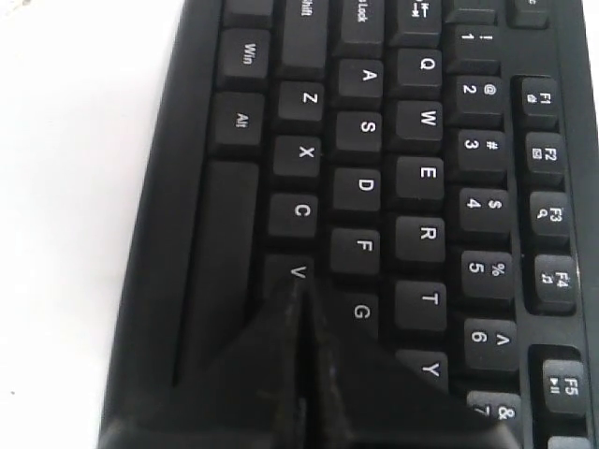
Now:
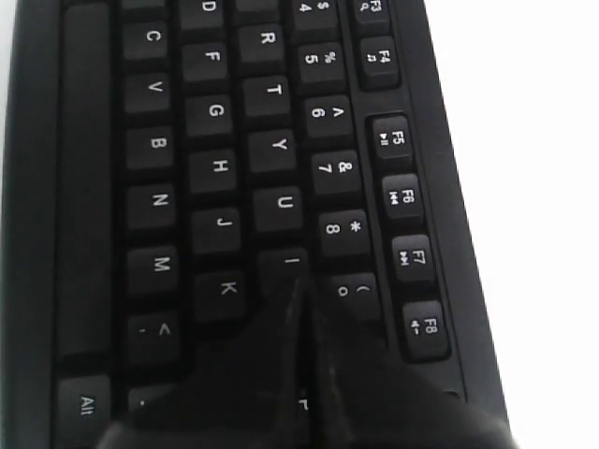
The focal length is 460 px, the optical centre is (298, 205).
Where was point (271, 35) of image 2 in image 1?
[432, 230]
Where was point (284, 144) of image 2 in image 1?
[435, 369]
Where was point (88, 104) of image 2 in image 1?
[223, 280]
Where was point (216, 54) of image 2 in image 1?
[368, 243]
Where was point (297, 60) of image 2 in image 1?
[458, 265]
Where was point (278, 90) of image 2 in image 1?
[434, 299]
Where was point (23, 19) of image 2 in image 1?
[162, 161]
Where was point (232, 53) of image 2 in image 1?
[385, 243]
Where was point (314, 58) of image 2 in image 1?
[479, 267]
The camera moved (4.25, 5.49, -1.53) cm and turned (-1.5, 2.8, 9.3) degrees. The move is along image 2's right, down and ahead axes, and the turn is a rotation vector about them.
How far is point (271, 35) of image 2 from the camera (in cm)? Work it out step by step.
Same point in image 1: (432, 230)
Lens distortion: small
Corrected for the turn = (432, 230) rotated by (1.5, -2.8, -9.3) degrees = (409, 198)
Disparity in y = 198 − 35 = 163 px
Pixels from centre = 198 − 205 = -7 px
Depth = (focal length × move down − pixels from centre × move ahead) ÷ disparity = (460 × 5.49 − (-7) × (-1.53)) ÷ 163 = (2525.4 − 10.71) ÷ 163 = 2514.69 ÷ 163 = 15.4 cm
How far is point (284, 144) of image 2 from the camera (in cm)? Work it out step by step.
Same point in image 1: (435, 369)
Lens distortion: small
Corrected for the turn = (435, 369) rotated by (1.5, -2.8, -9.3) degrees = (433, 331)
Disparity in y = 331 − 144 = 187 px
Pixels from centre = 331 − 205 = 126 px
Depth = (focal length × move down − pixels from centre × move ahead) ÷ disparity = (460 × 5.49 − 126 × (-1.53)) ÷ 187 = (2525.4 − (-192.78)) ÷ 187 = 2718.18 ÷ 187 = 14.5 cm
